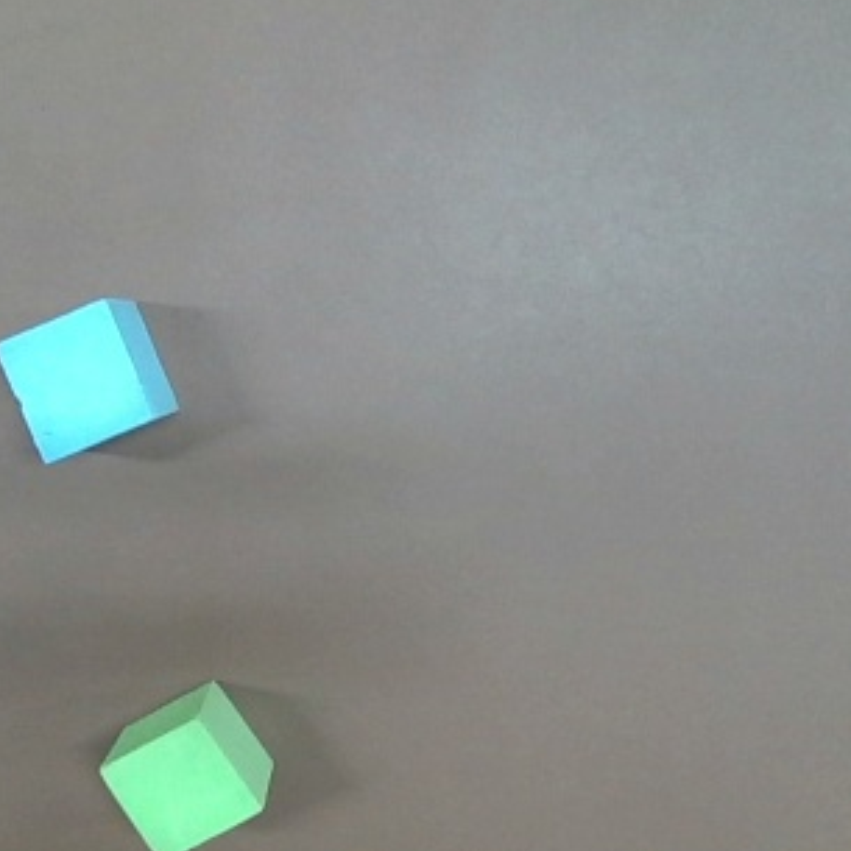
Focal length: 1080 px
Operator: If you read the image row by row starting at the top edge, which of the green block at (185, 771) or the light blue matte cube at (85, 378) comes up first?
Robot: The light blue matte cube.
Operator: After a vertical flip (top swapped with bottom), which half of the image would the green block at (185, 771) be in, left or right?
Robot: Left.
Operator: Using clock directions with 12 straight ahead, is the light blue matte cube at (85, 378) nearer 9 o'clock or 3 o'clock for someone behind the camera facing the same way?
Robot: 9 o'clock.
